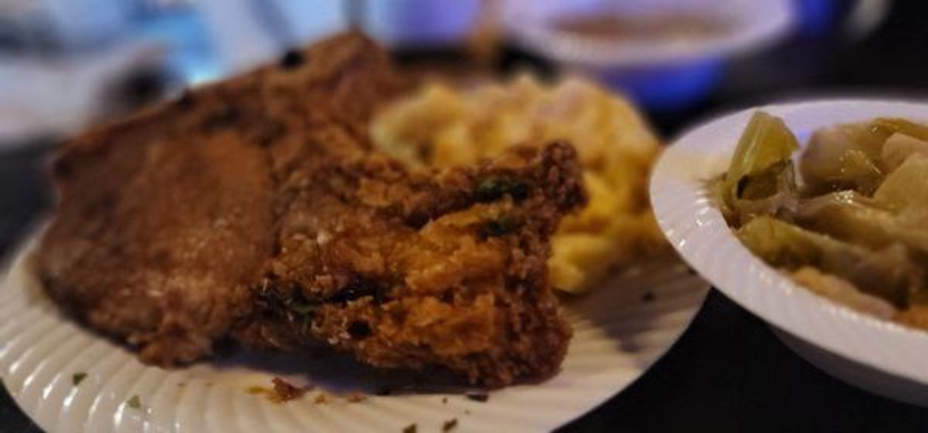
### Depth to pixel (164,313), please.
36.4cm

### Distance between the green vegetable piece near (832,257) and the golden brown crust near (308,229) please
15.2cm

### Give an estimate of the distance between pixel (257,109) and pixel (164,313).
9.8cm

